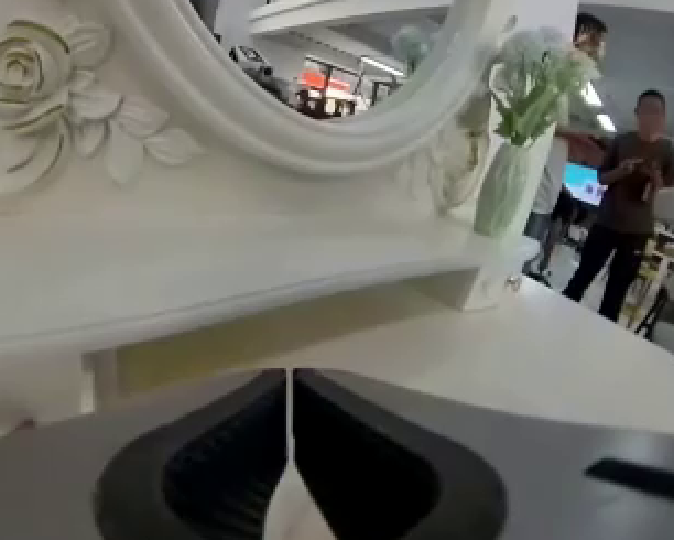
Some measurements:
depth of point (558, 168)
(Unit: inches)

61.7 inches

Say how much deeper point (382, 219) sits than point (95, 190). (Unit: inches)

8.4 inches

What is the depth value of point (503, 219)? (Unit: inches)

16.8 inches

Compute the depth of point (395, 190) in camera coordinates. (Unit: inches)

15.9 inches

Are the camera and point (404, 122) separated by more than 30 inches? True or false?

false

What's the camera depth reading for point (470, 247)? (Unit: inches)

14.8 inches

